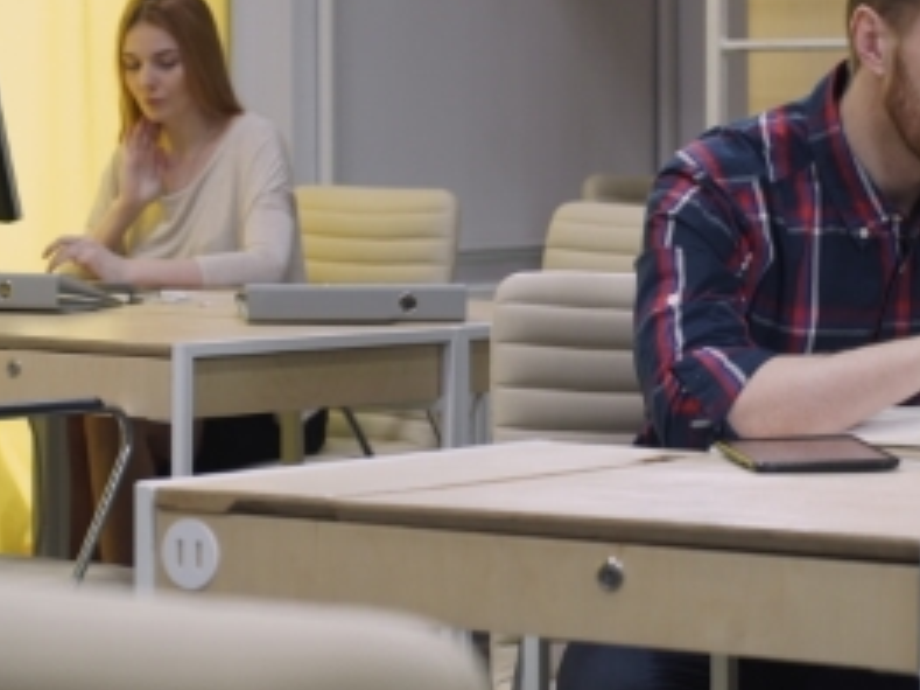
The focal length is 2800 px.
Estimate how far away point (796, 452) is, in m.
2.40
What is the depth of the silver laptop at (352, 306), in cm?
427.0
